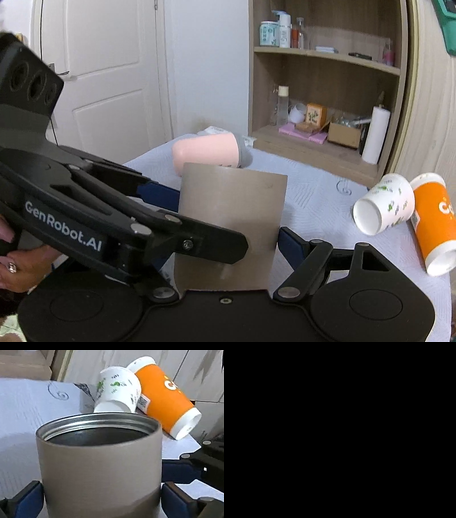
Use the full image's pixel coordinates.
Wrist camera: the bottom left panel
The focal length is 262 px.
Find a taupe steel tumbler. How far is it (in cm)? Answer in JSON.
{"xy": [100, 474], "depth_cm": 11.3}
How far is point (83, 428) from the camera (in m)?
0.162
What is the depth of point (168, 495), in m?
0.127
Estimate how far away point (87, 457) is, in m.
0.112
